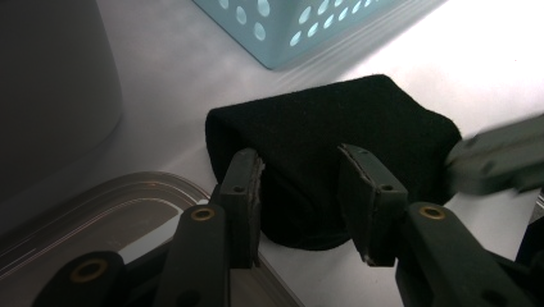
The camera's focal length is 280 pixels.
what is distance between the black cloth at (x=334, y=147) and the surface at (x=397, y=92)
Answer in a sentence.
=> The vector from the black cloth at (x=334, y=147) to the surface at (x=397, y=92) has a length of 63 mm.
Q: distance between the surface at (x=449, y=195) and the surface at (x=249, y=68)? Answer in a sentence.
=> As the crow flies, the surface at (x=449, y=195) to the surface at (x=249, y=68) is 122 mm.
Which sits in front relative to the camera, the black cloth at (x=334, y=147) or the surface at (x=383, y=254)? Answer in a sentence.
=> Of the black cloth at (x=334, y=147) and the surface at (x=383, y=254), the one in front from the camera's view is the surface at (x=383, y=254).
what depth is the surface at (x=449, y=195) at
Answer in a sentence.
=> The surface at (x=449, y=195) appears at a camera distance of 106 mm.
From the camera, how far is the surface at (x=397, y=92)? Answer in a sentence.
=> The depth of the surface at (x=397, y=92) is 141 mm.
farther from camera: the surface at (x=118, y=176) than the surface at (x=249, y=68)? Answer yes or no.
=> no
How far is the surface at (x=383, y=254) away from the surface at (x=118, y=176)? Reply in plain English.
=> Straight-line distance, the surface at (x=383, y=254) to the surface at (x=118, y=176): 107 mm.
